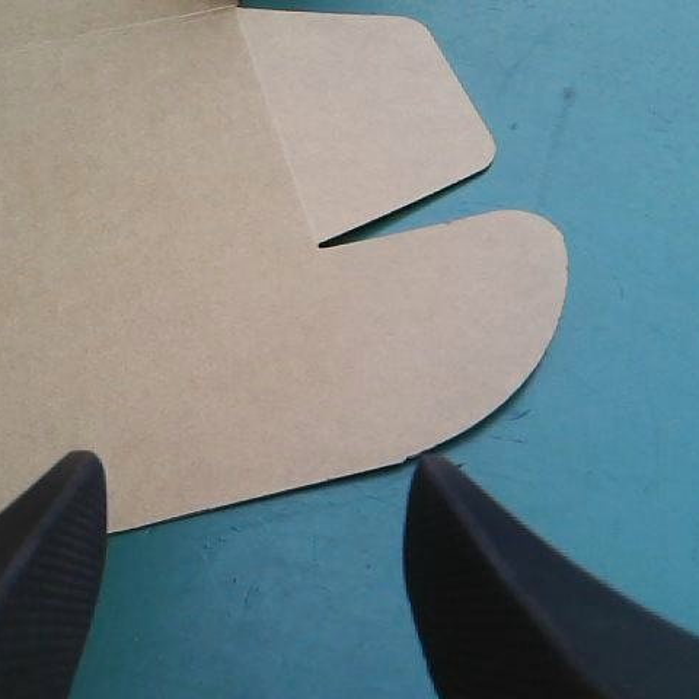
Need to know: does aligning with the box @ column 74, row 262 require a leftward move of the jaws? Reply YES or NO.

YES

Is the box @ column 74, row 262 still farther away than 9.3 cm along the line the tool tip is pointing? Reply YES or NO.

YES

